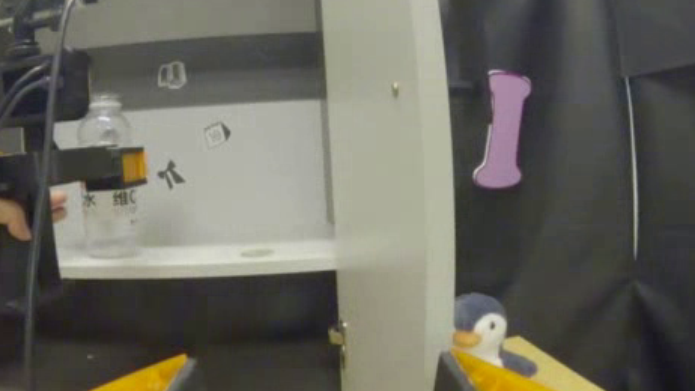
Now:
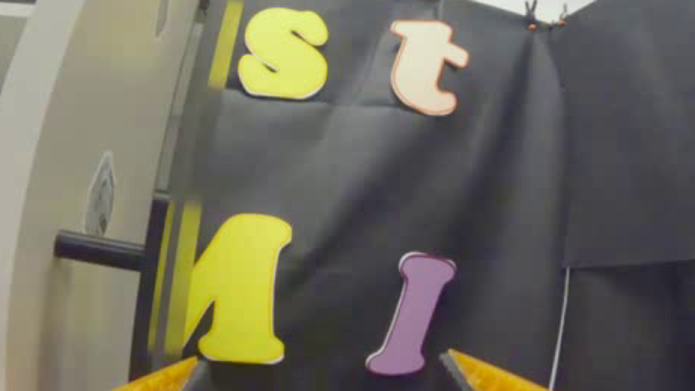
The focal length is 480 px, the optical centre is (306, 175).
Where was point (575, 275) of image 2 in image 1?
[634, 81]
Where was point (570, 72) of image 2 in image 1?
out of view
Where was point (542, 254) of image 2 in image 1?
[602, 69]
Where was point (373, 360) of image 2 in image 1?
[479, 173]
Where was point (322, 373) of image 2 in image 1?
hidden
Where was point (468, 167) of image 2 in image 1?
out of view
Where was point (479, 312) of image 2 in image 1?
[560, 122]
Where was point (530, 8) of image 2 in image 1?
out of view
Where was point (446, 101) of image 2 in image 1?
out of view
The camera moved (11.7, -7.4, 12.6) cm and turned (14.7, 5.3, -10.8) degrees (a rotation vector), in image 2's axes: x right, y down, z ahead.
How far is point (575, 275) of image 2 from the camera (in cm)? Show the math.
In image 1: (634, 81)
Lens distortion: too large to triangulate
Depth by eye ≈ 74.2 cm
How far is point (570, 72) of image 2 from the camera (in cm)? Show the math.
In image 1: out of view, so can't triangulate
Depth by eye ≈ 86.1 cm
